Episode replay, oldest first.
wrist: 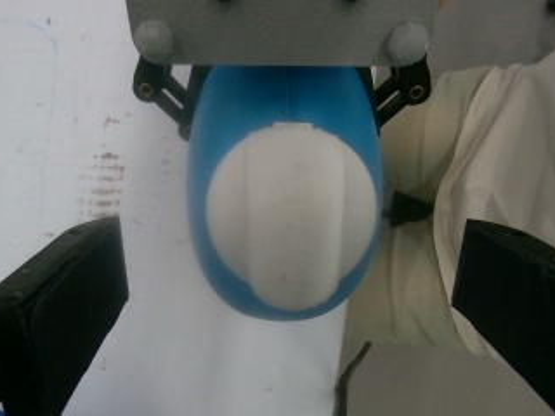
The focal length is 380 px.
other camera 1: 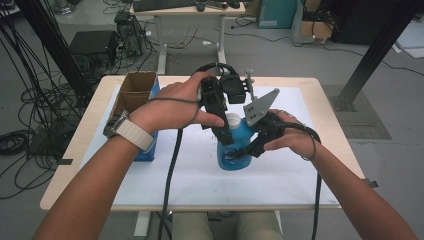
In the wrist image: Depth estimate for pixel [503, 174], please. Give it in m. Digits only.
0.421
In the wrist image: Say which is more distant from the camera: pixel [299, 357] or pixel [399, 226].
pixel [399, 226]
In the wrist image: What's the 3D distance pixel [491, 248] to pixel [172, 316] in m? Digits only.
0.315
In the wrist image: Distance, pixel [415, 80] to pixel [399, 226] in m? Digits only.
0.411
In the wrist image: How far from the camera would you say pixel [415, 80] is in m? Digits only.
0.157
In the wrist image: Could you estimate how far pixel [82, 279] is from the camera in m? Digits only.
0.073
